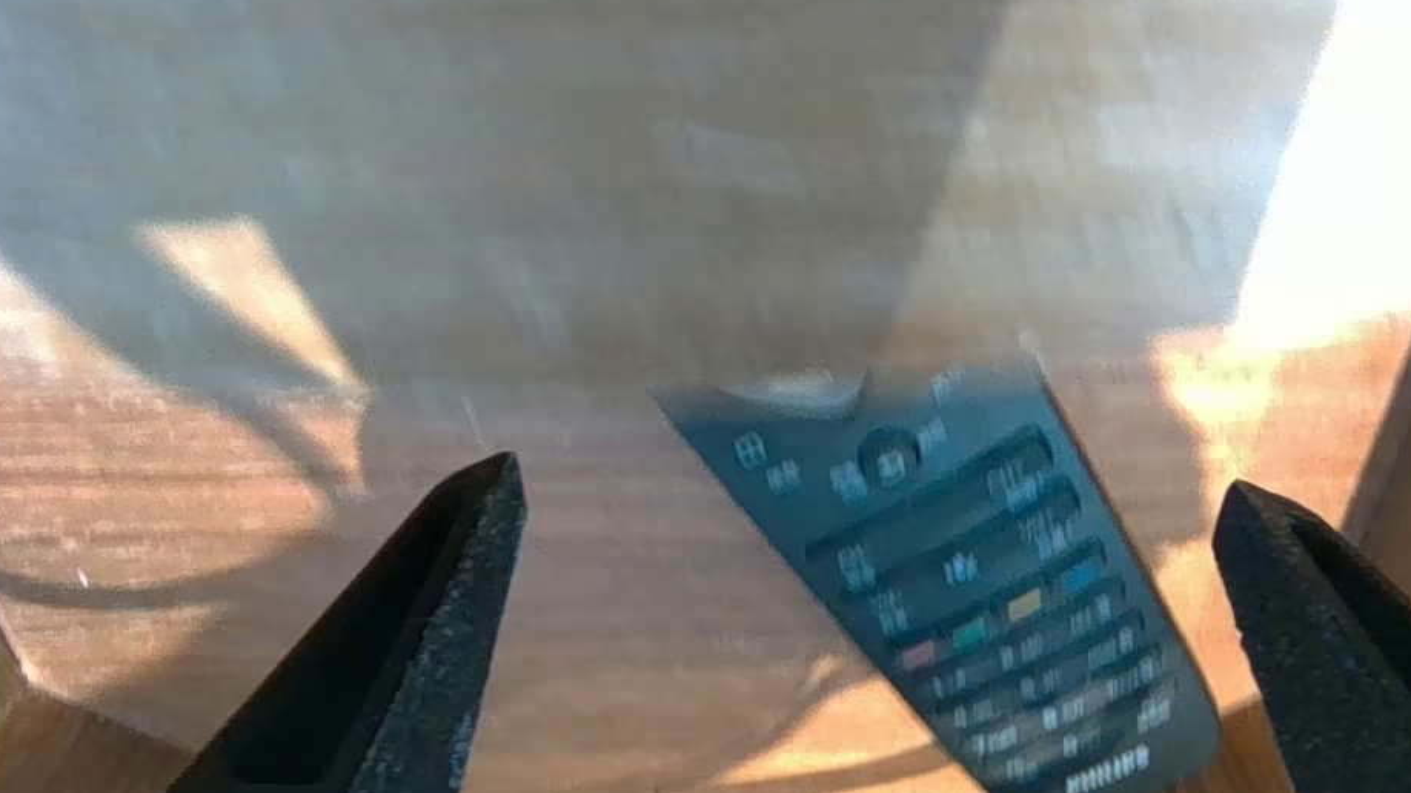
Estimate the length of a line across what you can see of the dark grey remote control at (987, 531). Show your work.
Actual size: about 4.7 cm
Opposite edges: (856, 642), (1080, 455)
Size in pixels = sqrt((1080 - 856)^2 + (642 - 455)^2) = 292 px
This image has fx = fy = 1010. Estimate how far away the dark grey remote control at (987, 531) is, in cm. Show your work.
Distance from the camera = focal length * actual size / size in pixels = 1010 * 4.7 / 292 = 16.3 cm
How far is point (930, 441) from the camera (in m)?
0.145
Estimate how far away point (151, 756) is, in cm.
19.5
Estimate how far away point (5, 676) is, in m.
0.183
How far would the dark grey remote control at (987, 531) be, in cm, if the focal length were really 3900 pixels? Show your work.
Distance from the camera = focal length * actual size / size in pixels = 3900 * 4.7 / 292 = 62.8 cm
